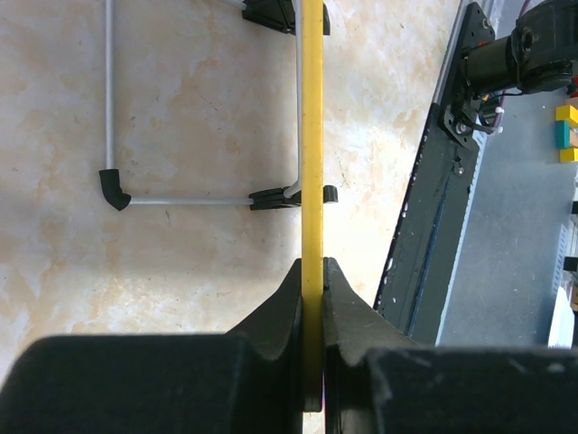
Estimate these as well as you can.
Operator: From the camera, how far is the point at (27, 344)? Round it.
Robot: About 22 cm.
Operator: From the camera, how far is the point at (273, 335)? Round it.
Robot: About 8 cm.
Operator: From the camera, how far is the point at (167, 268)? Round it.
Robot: About 27 cm.
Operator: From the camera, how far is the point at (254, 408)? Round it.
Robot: About 4 cm.
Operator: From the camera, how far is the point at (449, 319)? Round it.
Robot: About 48 cm.
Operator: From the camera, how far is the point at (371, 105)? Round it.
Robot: About 40 cm.
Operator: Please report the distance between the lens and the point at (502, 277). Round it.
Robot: About 58 cm.
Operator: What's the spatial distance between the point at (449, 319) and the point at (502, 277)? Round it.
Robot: About 16 cm.
